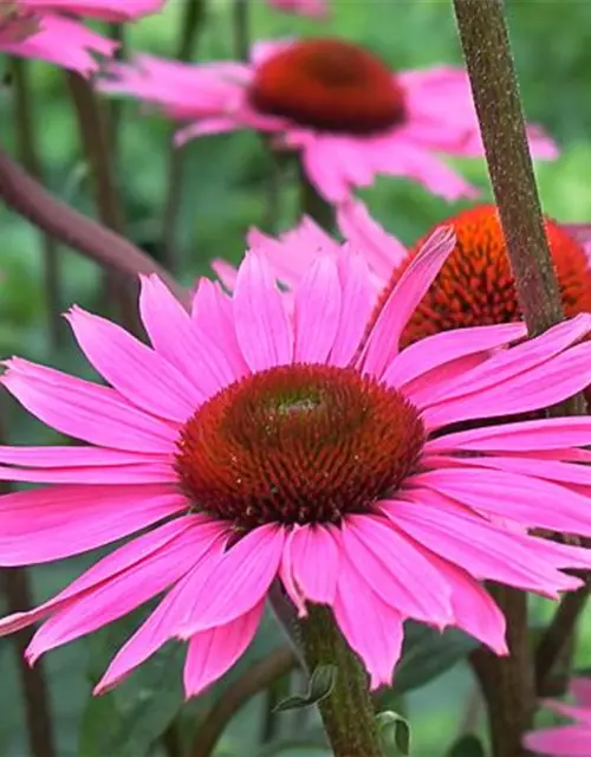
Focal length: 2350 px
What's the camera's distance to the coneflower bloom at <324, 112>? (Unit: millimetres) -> 553 mm, roughly.
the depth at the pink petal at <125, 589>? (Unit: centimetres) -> About 31.6 cm.
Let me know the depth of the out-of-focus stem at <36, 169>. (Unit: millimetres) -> 553 mm from the camera.
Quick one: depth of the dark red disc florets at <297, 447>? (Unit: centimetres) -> Looks like 33.3 cm.
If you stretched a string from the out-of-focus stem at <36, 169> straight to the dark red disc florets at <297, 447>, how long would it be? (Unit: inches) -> Roughly 9.3 in in a straight line.
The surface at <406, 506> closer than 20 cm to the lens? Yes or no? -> No
